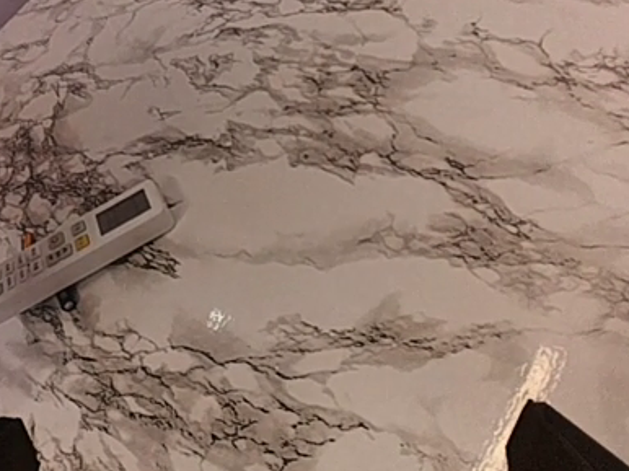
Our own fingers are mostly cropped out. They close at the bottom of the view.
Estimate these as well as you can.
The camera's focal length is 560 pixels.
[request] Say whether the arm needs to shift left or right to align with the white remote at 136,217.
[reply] That's left.
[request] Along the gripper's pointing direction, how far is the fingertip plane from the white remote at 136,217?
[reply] That'd be 9.5 inches.
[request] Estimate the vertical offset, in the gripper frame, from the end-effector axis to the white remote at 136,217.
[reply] It's 3.8 inches down.
